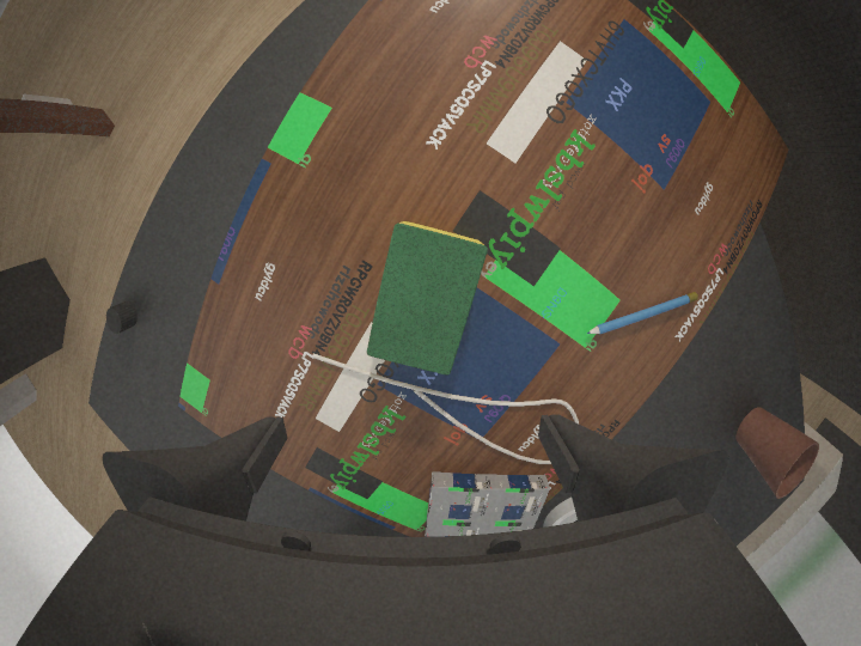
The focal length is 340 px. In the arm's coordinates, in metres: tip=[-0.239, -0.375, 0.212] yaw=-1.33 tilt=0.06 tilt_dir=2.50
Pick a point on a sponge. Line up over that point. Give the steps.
Sponge: at (425, 297)
Going straight down, the gripper lands at: (426, 308)
Gap right in the picture ≈ 0.000 m
Gap up in the picture ≈ 0.007 m
Picture right, in the arm's axes = (cos(yaw), sin(yaw)) = (cos(-1.33), sin(-1.33)) = (0.238, -0.971)
Picture up, in the arm's axes = (-sin(yaw), cos(yaw)) = (0.971, 0.238)
Move = gap right × picture right + gap up × picture up = 0.000 × (0.238, -0.971) + 0.007 × (0.971, 0.238) = (0.007, 0.002) m
Target = tip + move = (-0.239, -0.375) + (0.007, 0.002) = (-0.232, -0.373) m
Distance to move = √(0.007² + 0.002²) = 0.007 m
Lined up to begin with (within 0.02 m)? 0.007 < 0.02, so yes
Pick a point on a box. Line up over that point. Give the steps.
Box: at (483, 503)
Going straight down, the gripper lands at: (426, 308)
Gap right in the picture ≈ 0.051 m
Gap up in the picture ≈ -0.202 m
Picture right, in the arm's axes = (cos(yaw), sin(yaw)) = (cos(-1.33), sin(-1.33)) = (0.238, -0.971)
Picture up, in the arm's axes = (-sin(yaw), cos(yaw)) = (0.971, 0.238)
Move = gap right × picture right + gap up × picture up = 0.051 × (0.238, -0.971) + (-0.202) × (0.971, 0.238) = (-0.184, -0.098) m
Target = tip + move = (-0.239, -0.375) + (-0.184, -0.098) = (-0.423, -0.473) m
Distance to move = √((-0.184)² + (-0.098)²) = 0.208 m
Lined up to begin with (within 0.02 m)? 0.208 ≥ 0.02, so no
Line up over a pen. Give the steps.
Pen: at (643, 314)
Going straight down, the gripper lands at: (426, 308)
Gap right in the picture ≈ 0.181 m
Gap up in the picture ≈ -0.014 m
Picture right, in the arm's axes = (cos(yaw), sin(yaw)) = (cos(-1.33), sin(-1.33)) = (0.238, -0.971)
Picture up, in the arm's axes = (-sin(yaw), cos(yaw)) = (0.971, 0.238)
Move = gap right × picture right + gap up × picture up = 0.181 × (0.238, -0.971) + (-0.014) × (0.971, 0.238) = (0.029, -0.179) m
Target = tip + move = (-0.239, -0.375) + (0.029, -0.179) = (-0.210, -0.554) m
Distance to move = √(0.029² + (-0.179)²) = 0.181 m
Lined up to begin with (within 0.02 m)? 0.181 ≥ 0.02, so no
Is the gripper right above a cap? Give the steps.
Cap: at (121, 317)
Going straight down, the gripper lands at: (426, 308)
Gap right in the picture ≈ -0.313 m
Gap up in the picture ≈ -0.010 m
Picture right, in the arm's axes = (cos(yaw), sin(yaw)) = (cos(-1.33), sin(-1.33)) = (0.238, -0.971)
Picture up, in the arm's axes = (-sin(yaw), cos(yaw)) = (0.971, 0.238)
Move = gap right × picture right + gap up × picture up = -0.313 × (0.238, -0.971) + (-0.010) × (0.971, 0.238) = (-0.084, 0.302) m
Target = tip + move = (-0.239, -0.375) + (-0.084, 0.302) = (-0.323, -0.073) m
Distance to move = √((-0.084)² + 0.302²) = 0.313 m
Lined up (within 0.02 m)? 0.313 ≥ 0.02, so no
